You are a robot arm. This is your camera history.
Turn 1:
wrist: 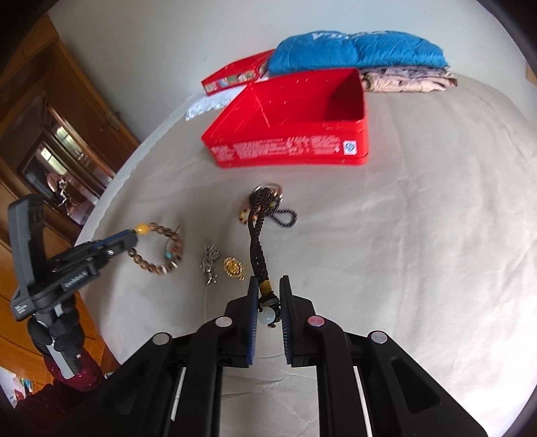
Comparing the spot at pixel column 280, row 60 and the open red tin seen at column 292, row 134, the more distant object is the spot at pixel column 280, row 60.
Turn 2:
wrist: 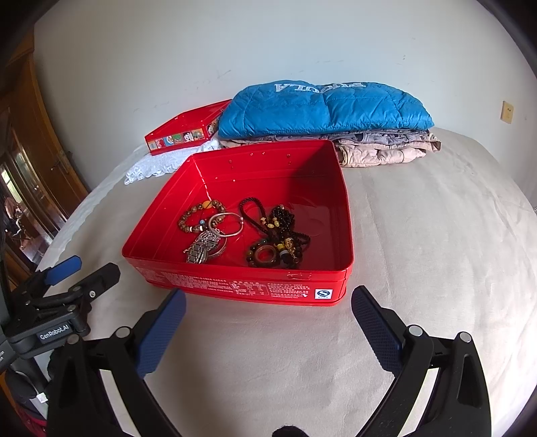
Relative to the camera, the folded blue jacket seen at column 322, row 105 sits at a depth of 34.6 cm.
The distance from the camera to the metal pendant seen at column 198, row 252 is 23.9 cm.
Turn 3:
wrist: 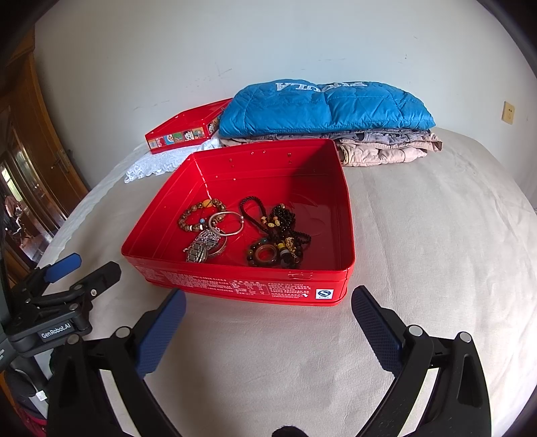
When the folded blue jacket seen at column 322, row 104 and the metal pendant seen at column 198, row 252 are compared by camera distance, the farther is the folded blue jacket.
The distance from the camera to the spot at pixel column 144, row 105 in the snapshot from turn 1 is 100.7 cm.
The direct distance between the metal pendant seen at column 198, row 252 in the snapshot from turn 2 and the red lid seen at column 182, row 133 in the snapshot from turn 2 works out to 39.4 cm.
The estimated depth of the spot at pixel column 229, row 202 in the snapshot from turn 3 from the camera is 32.6 cm.
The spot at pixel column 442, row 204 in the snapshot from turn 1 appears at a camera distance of 17.3 cm.
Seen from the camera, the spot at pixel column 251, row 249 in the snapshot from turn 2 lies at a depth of 25.2 cm.
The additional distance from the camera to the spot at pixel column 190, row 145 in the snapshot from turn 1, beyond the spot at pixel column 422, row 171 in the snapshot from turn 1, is 25.1 cm.
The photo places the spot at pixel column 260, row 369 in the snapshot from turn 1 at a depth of 16.1 cm.
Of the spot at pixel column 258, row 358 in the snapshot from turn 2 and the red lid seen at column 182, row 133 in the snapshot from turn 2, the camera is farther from the red lid seen at column 182, row 133 in the snapshot from turn 2.
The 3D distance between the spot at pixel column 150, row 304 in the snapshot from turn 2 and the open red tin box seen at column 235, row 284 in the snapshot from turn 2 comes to 13.5 cm.
